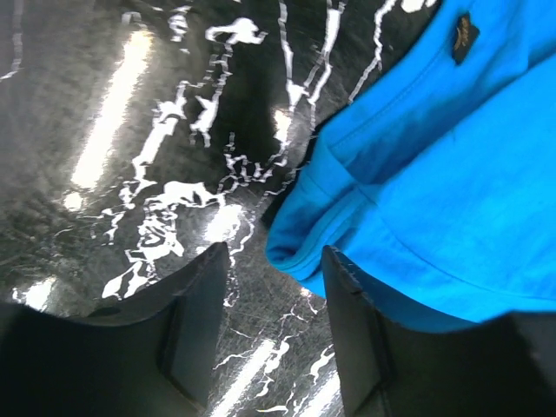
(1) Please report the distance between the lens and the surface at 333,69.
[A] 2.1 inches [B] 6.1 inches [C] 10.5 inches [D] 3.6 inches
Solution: [B] 6.1 inches
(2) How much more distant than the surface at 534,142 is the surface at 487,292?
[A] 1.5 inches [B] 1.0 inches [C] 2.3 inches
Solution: [A] 1.5 inches
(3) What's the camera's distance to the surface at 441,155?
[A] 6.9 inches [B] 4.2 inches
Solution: [A] 6.9 inches
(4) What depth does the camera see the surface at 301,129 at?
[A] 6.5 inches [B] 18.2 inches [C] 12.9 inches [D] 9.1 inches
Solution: [A] 6.5 inches
